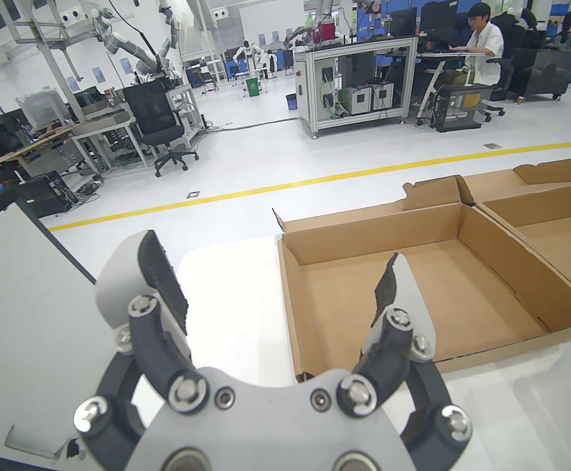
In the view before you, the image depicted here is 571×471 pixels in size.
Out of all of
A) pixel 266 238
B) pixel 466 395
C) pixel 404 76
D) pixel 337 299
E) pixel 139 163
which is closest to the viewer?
pixel 466 395

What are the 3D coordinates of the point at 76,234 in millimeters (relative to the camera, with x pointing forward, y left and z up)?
(2097, 2133, 14)

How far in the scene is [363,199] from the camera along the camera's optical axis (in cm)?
186.3

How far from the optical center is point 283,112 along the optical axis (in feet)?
13.649

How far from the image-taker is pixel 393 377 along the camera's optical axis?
0.067 m

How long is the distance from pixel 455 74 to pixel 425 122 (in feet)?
1.943

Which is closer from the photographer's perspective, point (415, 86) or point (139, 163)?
point (415, 86)

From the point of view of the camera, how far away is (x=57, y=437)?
312 mm

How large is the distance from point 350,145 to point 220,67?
547.5cm

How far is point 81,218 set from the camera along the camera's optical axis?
237.6 centimetres

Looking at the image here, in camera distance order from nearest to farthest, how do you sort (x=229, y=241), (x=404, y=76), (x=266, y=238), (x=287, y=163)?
(x=266, y=238) < (x=229, y=241) < (x=287, y=163) < (x=404, y=76)

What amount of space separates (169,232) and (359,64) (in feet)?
10.595

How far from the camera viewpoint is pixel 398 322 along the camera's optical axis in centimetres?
8.0

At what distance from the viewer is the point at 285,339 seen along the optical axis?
0.321m

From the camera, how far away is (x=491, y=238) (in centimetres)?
33.9

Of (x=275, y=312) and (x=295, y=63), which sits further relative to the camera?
(x=295, y=63)

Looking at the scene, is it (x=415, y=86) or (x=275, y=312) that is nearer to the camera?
(x=275, y=312)

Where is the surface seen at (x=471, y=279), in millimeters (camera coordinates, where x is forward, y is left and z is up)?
(340, -278, -66)

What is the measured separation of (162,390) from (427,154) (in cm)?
278.6

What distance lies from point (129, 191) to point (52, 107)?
2.019 metres

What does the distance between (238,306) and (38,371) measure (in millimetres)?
384

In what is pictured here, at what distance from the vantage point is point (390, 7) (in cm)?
281.0

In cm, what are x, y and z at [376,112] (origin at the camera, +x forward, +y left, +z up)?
(299.5, -119.2, 160.7)
